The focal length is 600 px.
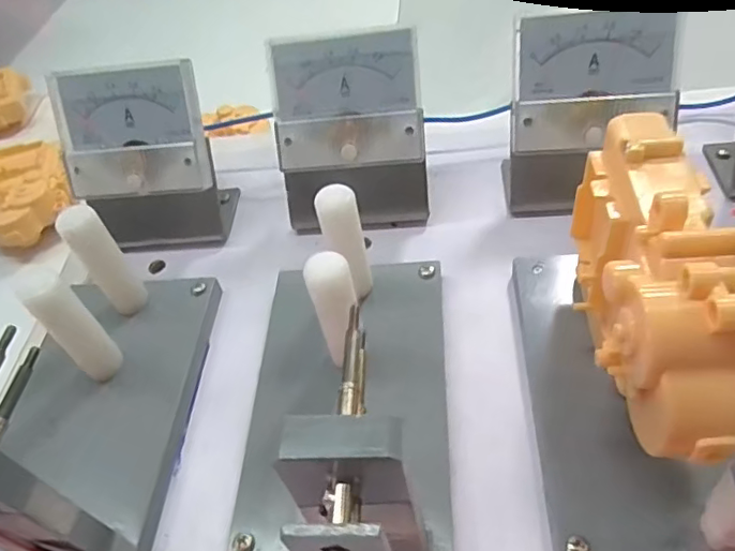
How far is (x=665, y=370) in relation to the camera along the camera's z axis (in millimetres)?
141

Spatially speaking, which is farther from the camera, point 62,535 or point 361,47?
point 361,47

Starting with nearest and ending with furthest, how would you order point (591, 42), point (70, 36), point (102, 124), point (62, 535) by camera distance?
1. point (62, 535)
2. point (591, 42)
3. point (102, 124)
4. point (70, 36)

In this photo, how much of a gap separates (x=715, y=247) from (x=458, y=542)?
0.113 meters

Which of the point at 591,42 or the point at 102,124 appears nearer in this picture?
the point at 591,42

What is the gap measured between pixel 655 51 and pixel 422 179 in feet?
0.346

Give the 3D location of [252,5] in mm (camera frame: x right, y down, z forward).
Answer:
(-121, -283, 631)

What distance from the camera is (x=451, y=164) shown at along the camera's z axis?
30.5 cm

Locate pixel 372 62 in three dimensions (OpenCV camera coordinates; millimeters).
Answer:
(2, -89, 253)

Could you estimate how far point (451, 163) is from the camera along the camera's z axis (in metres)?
0.305

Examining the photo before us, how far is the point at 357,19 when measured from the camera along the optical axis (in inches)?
22.94

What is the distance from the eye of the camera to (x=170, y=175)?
0.876ft

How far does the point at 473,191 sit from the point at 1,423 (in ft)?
0.693

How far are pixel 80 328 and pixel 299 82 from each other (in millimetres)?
133

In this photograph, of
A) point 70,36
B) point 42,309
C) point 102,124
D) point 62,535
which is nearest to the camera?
point 62,535

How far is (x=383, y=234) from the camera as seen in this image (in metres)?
0.278

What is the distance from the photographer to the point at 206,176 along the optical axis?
0.878 ft

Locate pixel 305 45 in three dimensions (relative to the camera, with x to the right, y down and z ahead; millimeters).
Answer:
(-26, -97, 253)

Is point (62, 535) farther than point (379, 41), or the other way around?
point (379, 41)

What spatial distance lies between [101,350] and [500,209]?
0.586 feet

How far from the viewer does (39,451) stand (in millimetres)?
214

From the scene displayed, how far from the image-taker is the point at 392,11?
1.904ft

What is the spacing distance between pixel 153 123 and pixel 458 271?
148mm
